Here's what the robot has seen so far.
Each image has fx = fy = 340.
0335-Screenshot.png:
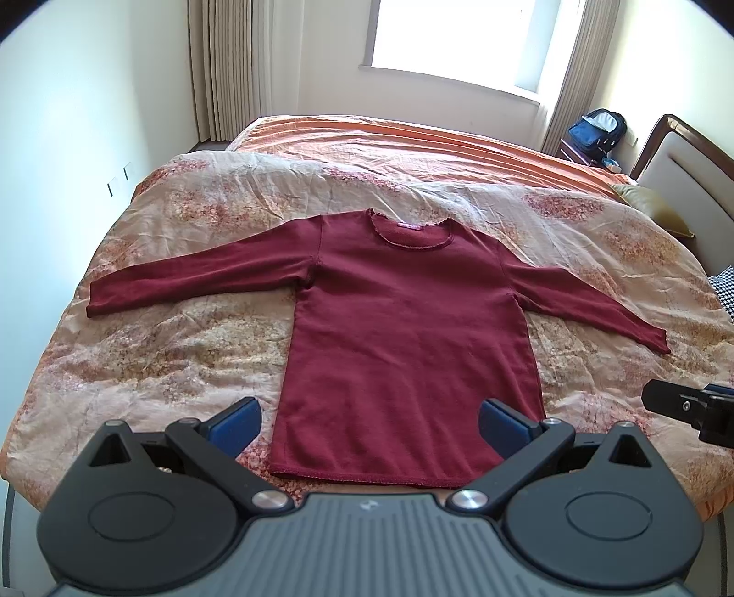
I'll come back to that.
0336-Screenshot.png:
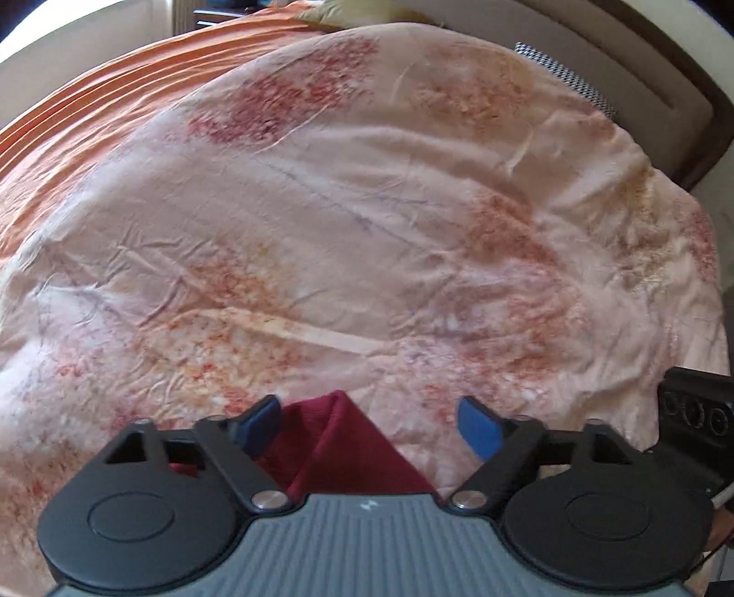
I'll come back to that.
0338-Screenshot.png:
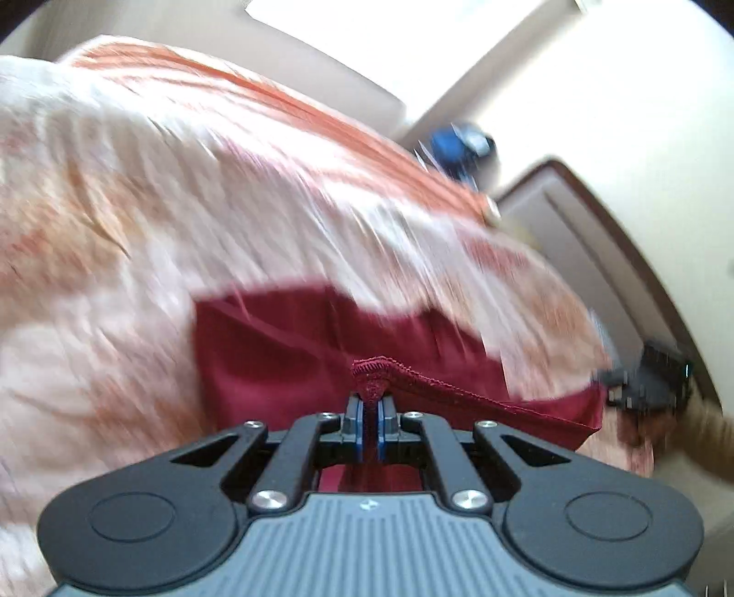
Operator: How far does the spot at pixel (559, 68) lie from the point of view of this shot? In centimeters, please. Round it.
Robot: 175 centimeters
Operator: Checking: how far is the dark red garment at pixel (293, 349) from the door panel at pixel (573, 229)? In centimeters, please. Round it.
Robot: 184 centimeters
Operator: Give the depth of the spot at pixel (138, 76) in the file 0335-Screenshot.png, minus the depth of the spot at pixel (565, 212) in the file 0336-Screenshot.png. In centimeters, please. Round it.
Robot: 87 centimeters
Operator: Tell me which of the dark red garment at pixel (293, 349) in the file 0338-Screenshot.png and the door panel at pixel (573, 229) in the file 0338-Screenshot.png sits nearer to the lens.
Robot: the dark red garment
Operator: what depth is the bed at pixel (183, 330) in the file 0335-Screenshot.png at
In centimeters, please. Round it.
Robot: 48 centimeters
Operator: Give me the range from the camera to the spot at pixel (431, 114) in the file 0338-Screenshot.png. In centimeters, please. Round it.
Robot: 229 centimeters
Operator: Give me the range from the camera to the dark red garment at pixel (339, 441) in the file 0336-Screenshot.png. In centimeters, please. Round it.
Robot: 17 centimeters
